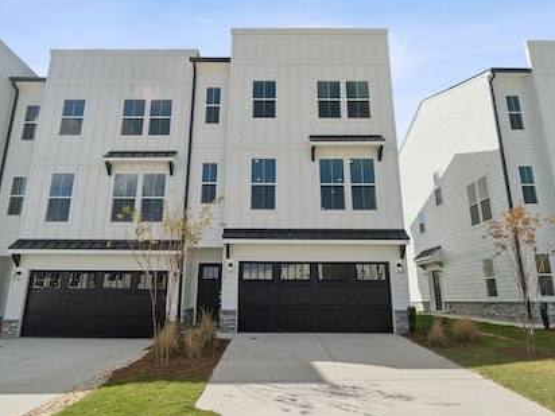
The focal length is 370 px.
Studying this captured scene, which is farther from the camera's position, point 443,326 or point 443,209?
point 443,209

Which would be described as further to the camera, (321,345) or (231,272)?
(231,272)

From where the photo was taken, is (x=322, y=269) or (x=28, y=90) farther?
(x=28, y=90)

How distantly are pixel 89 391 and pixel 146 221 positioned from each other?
7964mm

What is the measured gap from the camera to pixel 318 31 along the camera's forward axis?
50.7 feet

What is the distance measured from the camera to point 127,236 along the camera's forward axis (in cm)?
1440

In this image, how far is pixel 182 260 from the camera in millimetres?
12687

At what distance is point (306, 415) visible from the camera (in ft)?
18.7

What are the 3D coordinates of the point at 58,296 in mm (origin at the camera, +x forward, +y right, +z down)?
(14524, -8172, 3309)

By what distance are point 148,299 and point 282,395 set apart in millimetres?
9071

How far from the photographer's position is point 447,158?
19935 mm

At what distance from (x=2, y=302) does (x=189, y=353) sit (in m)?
11.4

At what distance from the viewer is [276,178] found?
47.1 ft

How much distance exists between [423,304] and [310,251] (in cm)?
1417

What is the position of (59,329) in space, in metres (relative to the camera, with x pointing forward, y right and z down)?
(14.35, -8.00, 4.46)

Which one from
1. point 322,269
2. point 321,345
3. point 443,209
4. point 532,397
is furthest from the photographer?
point 443,209

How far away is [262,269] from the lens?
13973 mm

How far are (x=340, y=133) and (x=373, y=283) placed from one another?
19.6 feet

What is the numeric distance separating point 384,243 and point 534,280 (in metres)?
6.66

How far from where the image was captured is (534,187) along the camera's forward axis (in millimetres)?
15137

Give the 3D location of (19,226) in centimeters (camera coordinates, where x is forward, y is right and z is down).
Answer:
(1550, -1030, 72)

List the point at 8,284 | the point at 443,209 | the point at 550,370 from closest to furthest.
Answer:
the point at 550,370, the point at 8,284, the point at 443,209

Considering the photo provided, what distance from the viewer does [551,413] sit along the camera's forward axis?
5419 millimetres
